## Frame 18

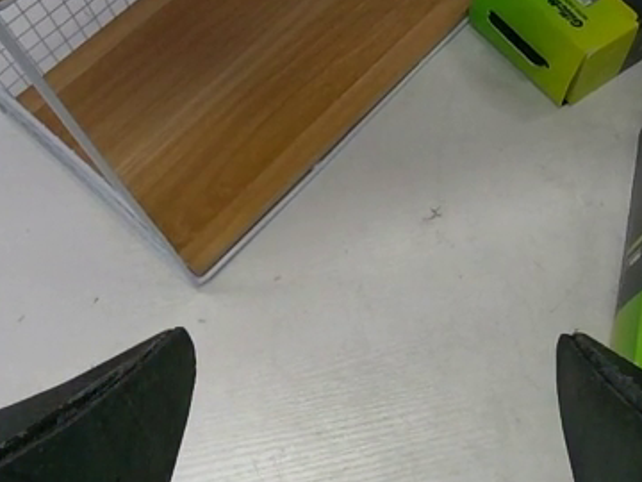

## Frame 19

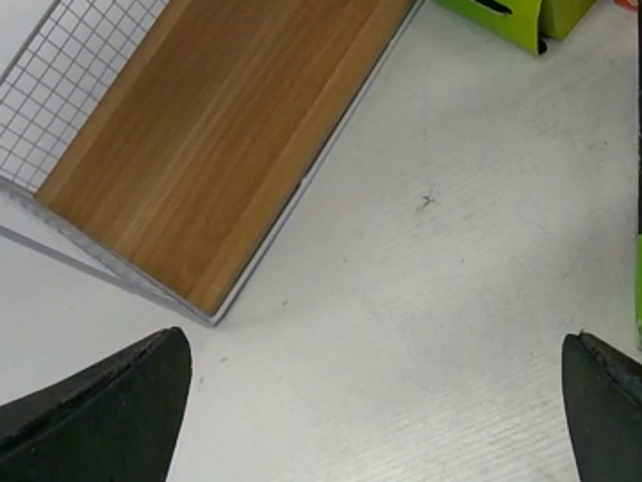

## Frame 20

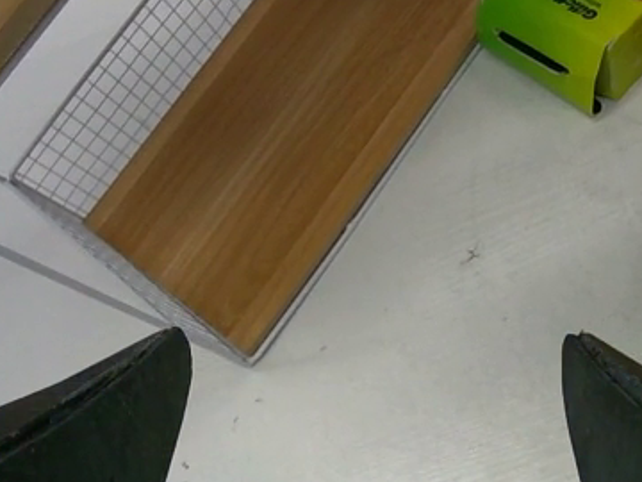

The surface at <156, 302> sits 17.9 inches from the camera.
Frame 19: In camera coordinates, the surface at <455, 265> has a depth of 15.7 inches.
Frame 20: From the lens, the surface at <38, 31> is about 10.4 inches away.
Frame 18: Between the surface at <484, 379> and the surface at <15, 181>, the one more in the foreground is the surface at <484, 379>.
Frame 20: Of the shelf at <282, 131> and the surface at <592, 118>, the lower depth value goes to the surface at <592, 118>.
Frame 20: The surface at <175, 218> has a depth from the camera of 19.9 inches.
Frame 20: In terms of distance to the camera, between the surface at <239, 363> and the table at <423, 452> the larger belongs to the surface at <239, 363>.
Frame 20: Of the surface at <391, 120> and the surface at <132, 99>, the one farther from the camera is the surface at <132, 99>.
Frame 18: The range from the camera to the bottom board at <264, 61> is 19.4 inches.
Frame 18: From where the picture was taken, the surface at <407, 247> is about 17.3 inches away.
